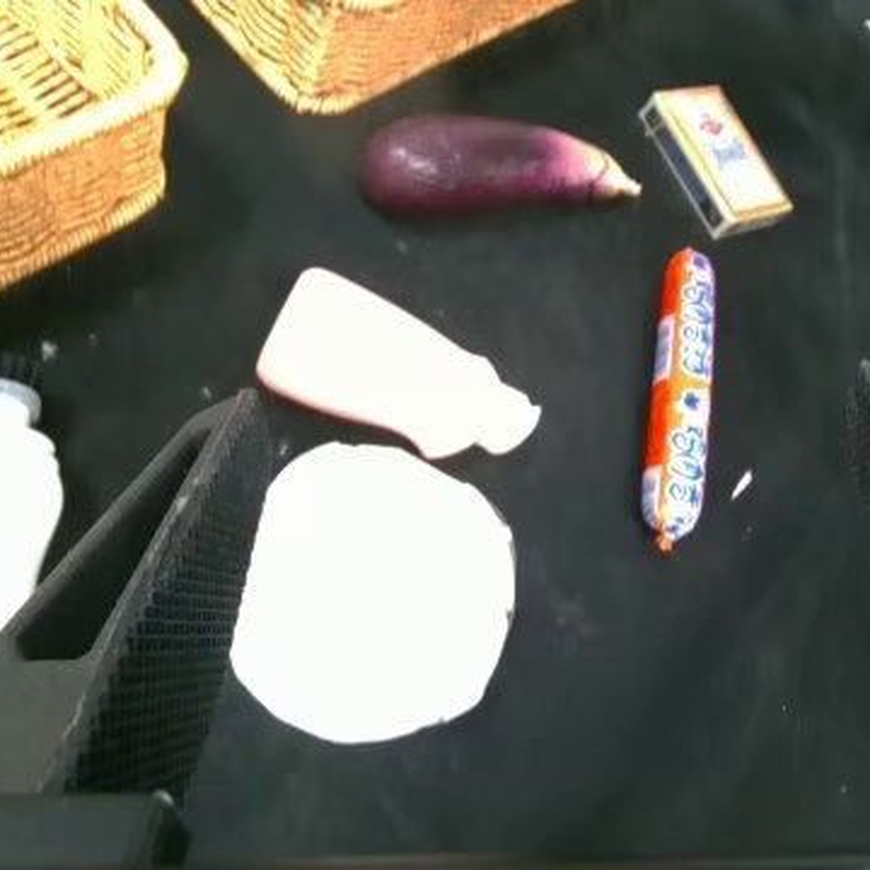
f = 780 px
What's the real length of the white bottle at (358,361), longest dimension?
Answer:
It's about 11.1 centimetres long.
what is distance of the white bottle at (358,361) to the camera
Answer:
Looks like 30.4 centimetres.
